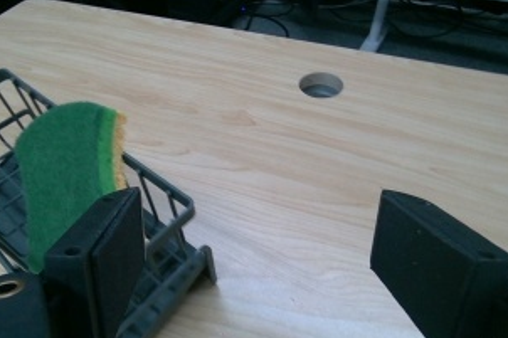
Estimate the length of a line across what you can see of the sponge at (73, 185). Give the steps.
True span ≈ 6.4 cm
Opposite edges: (24, 191), (125, 179)
Span in pixels = √((125 − 24)² + (191 − 179)²) = 102 px
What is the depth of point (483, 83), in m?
0.40
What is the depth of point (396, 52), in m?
1.61
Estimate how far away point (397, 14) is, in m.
1.81
